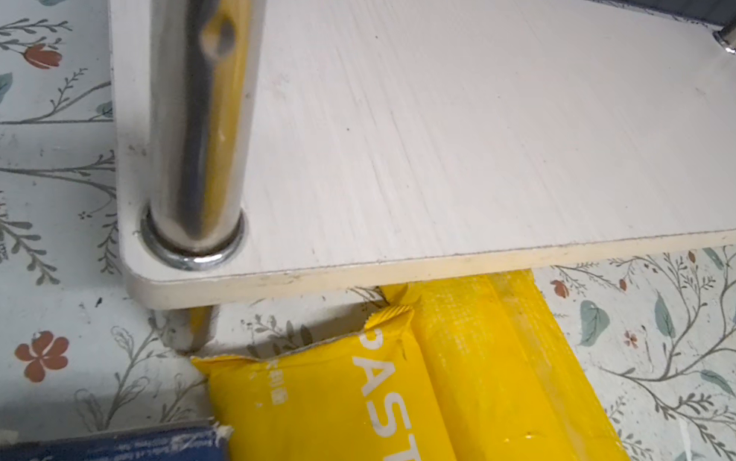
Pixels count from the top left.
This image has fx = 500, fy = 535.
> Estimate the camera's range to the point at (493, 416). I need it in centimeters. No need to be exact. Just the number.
20
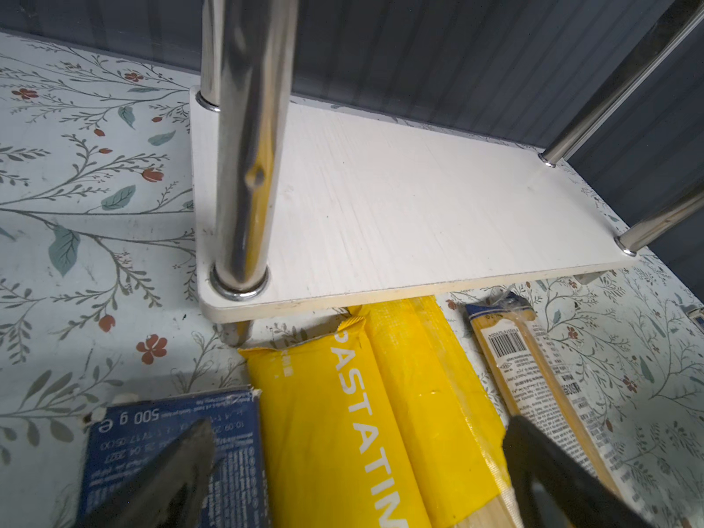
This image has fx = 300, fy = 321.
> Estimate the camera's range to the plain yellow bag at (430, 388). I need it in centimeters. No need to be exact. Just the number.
20
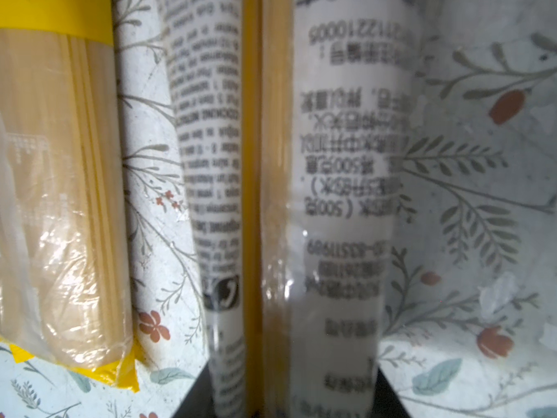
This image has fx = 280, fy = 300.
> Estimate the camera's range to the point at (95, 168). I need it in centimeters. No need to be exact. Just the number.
12
